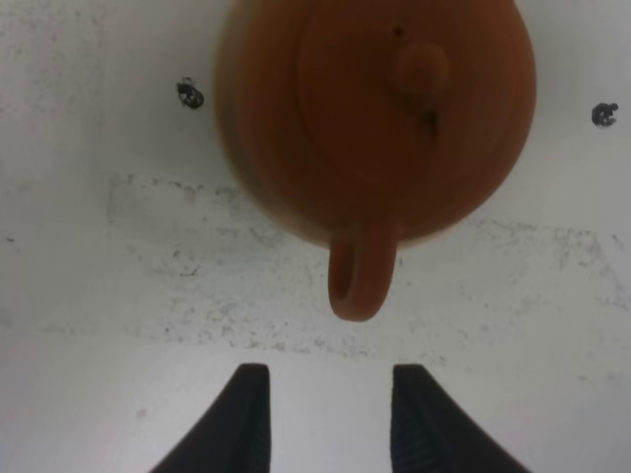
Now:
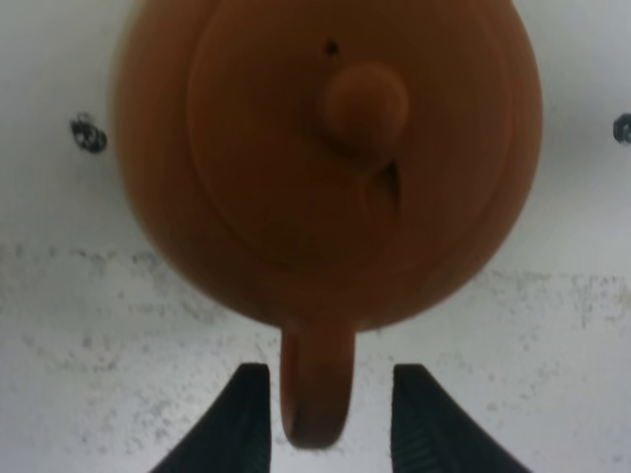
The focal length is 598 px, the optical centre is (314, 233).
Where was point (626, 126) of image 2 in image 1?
[602, 113]
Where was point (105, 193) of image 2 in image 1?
[199, 139]
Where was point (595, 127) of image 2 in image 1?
[579, 112]
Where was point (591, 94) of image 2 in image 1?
[576, 86]
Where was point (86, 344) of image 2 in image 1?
[175, 255]
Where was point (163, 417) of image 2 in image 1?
[229, 316]
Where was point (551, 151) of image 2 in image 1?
[543, 128]
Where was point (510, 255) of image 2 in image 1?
[506, 209]
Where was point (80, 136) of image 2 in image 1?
[183, 95]
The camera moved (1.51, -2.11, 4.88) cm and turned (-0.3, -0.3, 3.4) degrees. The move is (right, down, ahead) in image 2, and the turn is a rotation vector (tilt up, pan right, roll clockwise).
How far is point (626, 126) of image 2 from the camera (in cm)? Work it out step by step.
Same point in image 1: (602, 113)
Lens distortion: small
With the camera's turn undone = (602, 113) rotated by (0.3, 0.3, -3.4) degrees = (598, 92)
Parallax in y = 92 - 126 = -34 px
Pixels from centre = 92 - 233 = -141 px
Depth = (focal length × move down - pixels from centre × move ahead) / parallax = (598 × (-2.11) - (-141) × 4.88) / (-34) = (-1261.78 - (-688.08)) / (-34) = -573.7 / (-34) = 16.9 cm
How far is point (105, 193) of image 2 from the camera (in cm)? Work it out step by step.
Same point in image 1: (199, 139)
Lens distortion: small
With the camera's turn undone = (199, 139) rotated by (0.3, 0.3, -3.4) degrees = (197, 143)
Parallax in x = 197 - 105 = 92 px
Pixels from centre = 197 - 314 = -117 px
Depth = (focal length × move right - pixels from centre × move ahead) / parallax = (598 × 1.51 - (-117) × 4.88) / 92 = (902.98 - (-570.96)) / 92 = 1473.94 / 92 = 16.0 cm
